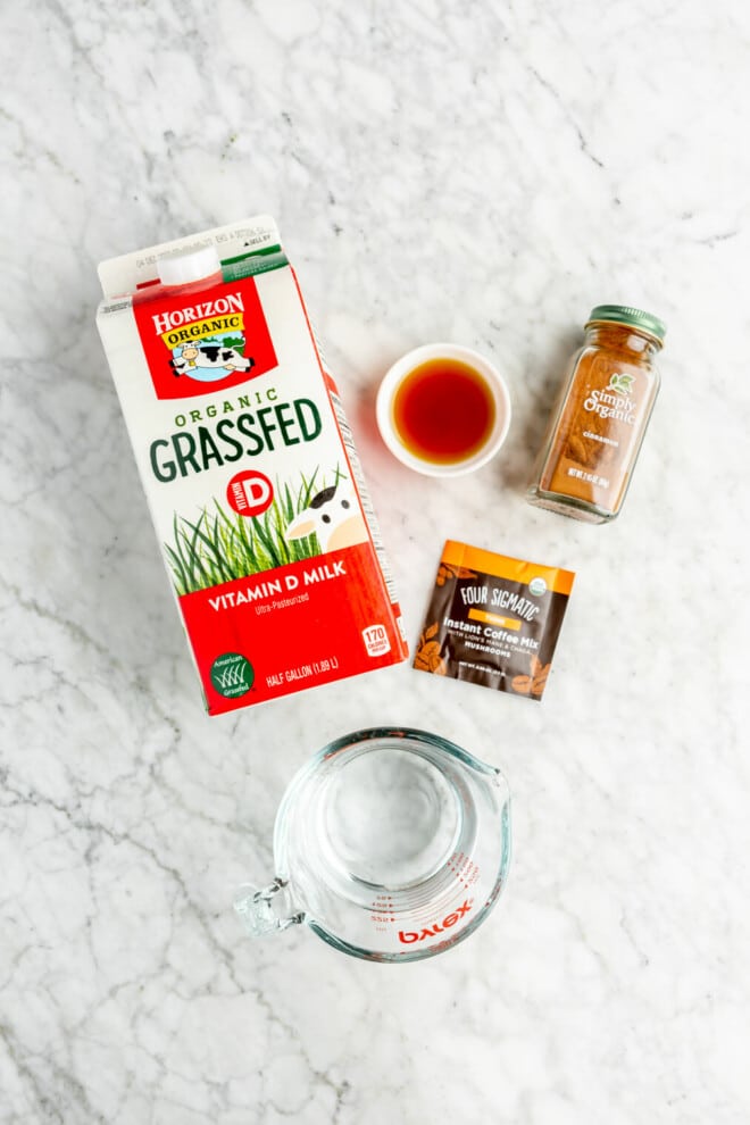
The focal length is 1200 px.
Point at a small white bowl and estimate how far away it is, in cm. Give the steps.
Position in the image: (418, 361)
Edges: (378, 390), (509, 425)
Span in pixels = √((509 - 378)² + (425 - 390)²) = 136 px
Real span ≈ 7.3 cm
Depth = focal length · real span / span in pixels = 1200 · 7.3 / 136 = 64.4 cm
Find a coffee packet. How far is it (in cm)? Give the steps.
Position in the image: (493, 621)
Edges: (422, 630), (564, 611)
Span in pixels = √((564 - 422)² + (630 - 611)²) = 143 px
Real span ≈ 7.9 cm
Depth = focal length · real span / span in pixels = 1200 · 7.9 / 143 = 66.3 cm
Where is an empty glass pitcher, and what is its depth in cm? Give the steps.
Position in the image: (386, 848)
Edges: (241, 916), (507, 789)
Span in pixels = √((507 - 241)² + (916 - 789)²) = 295 px
Real span ≈ 15.4 cm
Depth = focal length · real span / span in pixels = 1200 · 15.4 / 295 = 62.6 cm
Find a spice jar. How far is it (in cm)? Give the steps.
Position in the image: (601, 416)
Edges: (569, 514), (635, 309)
Span in pixels = √((635 - 569)² + (514 - 309)²) = 215 px
Real span ≈ 11.2 cm
Depth = focal length · real span / span in pixels = 1200 · 11.2 / 215 = 62.5 cm
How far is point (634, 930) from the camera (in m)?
0.67
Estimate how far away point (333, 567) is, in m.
0.58
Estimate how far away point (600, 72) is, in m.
0.67
